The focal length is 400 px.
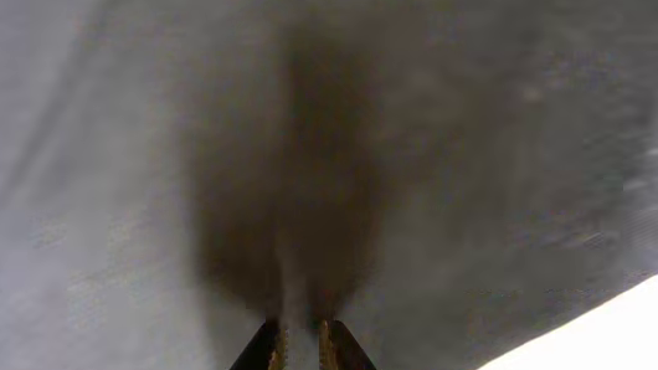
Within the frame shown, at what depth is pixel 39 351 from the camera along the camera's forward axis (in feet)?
0.40

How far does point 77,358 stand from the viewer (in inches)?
4.77

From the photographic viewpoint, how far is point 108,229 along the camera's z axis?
0.334 feet

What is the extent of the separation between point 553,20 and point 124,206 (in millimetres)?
102

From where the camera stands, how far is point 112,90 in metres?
0.09

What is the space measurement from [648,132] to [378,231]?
5.8 centimetres

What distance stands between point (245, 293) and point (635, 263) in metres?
0.09

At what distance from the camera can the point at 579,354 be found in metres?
0.11

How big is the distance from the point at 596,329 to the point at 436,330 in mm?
38

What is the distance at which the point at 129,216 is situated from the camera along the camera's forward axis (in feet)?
0.33

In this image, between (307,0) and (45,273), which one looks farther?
(45,273)

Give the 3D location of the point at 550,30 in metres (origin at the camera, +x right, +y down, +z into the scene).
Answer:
(0.041, -0.029, 0.078)

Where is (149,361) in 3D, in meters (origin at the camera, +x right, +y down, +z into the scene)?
(-0.055, 0.055, 0.119)

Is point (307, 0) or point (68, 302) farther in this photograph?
point (68, 302)

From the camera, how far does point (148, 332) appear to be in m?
0.11

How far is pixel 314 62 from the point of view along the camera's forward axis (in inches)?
3.26

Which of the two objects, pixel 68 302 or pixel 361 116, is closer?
pixel 361 116

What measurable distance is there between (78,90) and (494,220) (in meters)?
0.10

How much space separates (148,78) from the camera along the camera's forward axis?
86 millimetres

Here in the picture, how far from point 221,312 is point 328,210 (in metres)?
0.04

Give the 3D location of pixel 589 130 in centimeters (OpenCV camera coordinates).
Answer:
(5.2, -1.1, 8.5)
